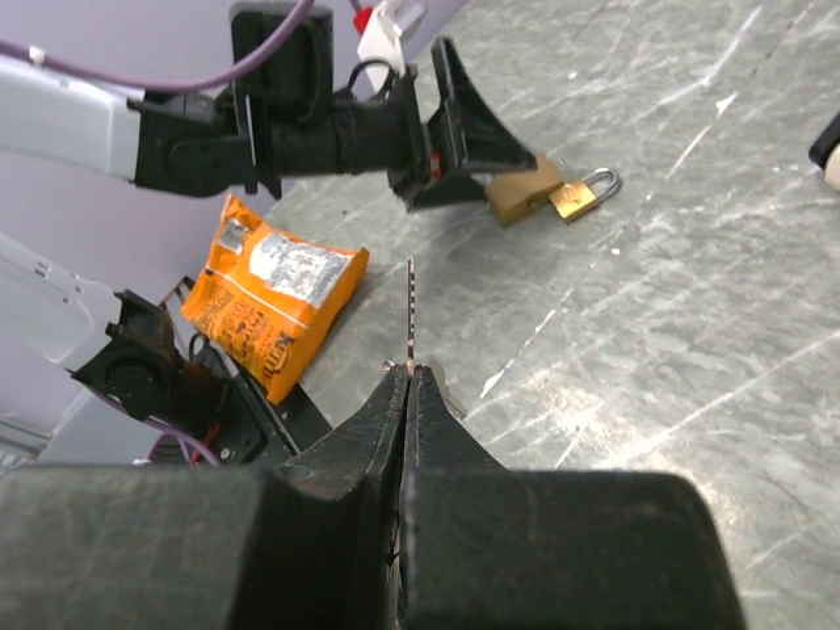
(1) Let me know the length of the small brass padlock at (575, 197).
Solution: 0.06 m.
